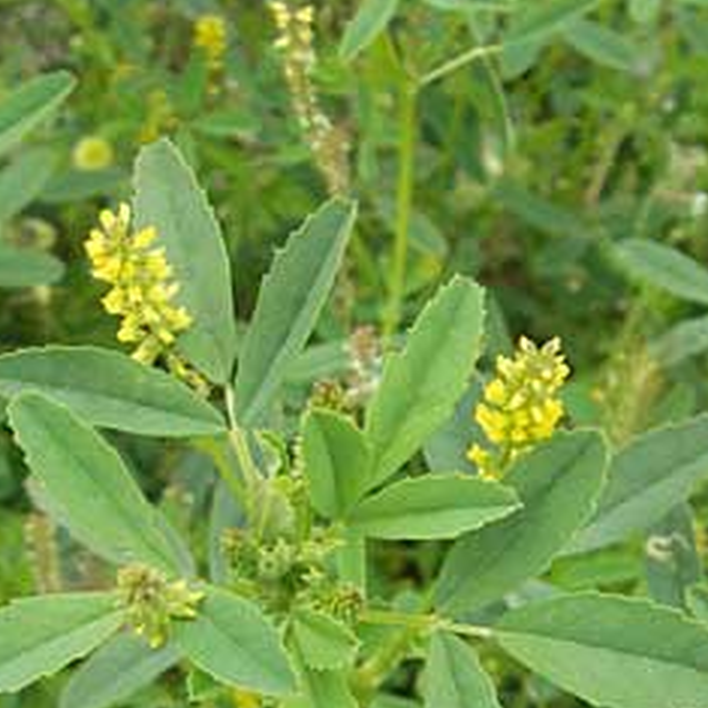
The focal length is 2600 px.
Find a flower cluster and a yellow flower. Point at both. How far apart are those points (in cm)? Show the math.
Flower cluster: pixel (305, 94), depth ≈ 31.7 cm
Yellow flower: pixel (137, 287), depth ≈ 22.2 cm
Offset in the image plane ≈ 3.5 cm
Depth offset = 31.7 - 22.2 = 9.5 cm
Distance = √(offset in the image plane² + depth offset²) = √(3.5² + 9.5²) = 10.1 cm
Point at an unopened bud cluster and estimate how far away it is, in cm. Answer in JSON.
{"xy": [155, 601], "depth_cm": 21.5}
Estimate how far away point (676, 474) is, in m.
0.251
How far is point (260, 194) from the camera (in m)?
0.409
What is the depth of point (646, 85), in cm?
43.2
